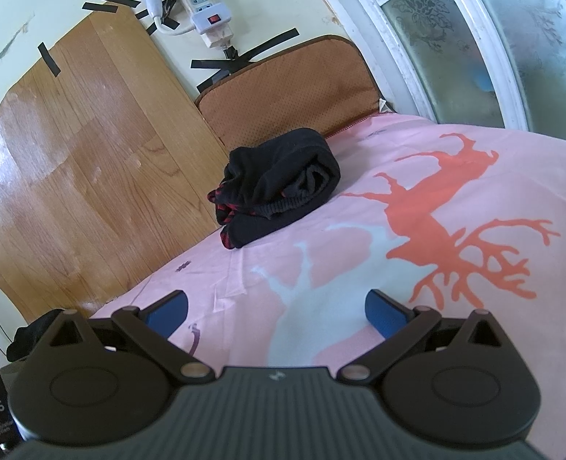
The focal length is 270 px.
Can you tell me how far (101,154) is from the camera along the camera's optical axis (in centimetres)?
44.1

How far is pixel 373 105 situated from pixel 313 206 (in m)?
0.48

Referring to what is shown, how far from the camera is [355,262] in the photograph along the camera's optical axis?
0.18m

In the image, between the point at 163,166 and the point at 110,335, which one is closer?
the point at 110,335

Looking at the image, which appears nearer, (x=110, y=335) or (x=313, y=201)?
(x=110, y=335)

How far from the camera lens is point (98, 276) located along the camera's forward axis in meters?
0.56

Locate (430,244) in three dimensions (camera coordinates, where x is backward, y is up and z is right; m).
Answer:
(-0.155, -0.008, 0.095)

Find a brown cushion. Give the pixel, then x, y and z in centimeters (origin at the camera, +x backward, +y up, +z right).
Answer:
[291,81], at (-53.9, 33.3, 1.9)

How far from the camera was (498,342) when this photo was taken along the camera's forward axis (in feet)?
0.19

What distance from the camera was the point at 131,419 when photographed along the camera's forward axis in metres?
0.04

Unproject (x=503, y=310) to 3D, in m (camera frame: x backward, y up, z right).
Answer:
(-0.091, -0.036, 0.104)

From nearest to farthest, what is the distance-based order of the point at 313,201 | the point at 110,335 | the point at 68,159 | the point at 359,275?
the point at 110,335
the point at 359,275
the point at 313,201
the point at 68,159

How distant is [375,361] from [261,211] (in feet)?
0.87

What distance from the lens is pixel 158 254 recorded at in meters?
0.57

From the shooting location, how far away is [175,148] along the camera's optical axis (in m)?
0.47

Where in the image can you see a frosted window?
(463, 48)

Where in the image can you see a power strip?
[208,16]

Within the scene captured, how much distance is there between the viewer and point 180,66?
52.0 centimetres

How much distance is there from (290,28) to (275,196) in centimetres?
54.0

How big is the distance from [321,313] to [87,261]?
631 mm
